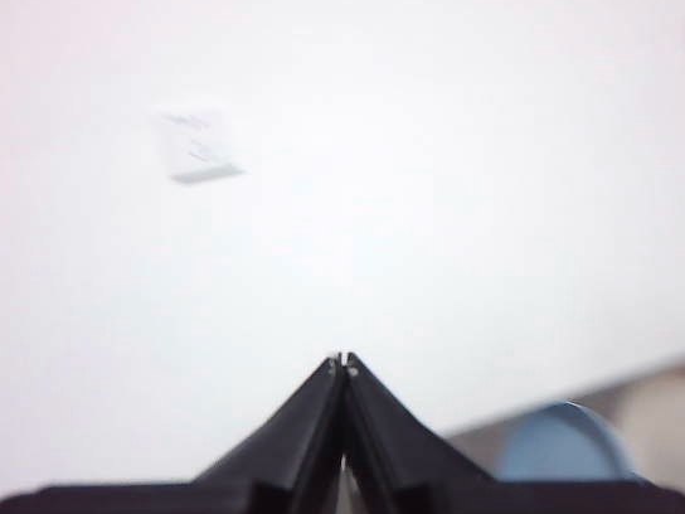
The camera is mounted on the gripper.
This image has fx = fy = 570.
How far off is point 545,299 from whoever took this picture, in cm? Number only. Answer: 78.7
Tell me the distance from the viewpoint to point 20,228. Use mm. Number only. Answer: 637
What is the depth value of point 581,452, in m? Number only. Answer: 0.584
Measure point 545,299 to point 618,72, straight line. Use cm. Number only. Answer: 35.9
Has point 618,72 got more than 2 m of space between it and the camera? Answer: No.
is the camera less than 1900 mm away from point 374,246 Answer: Yes.
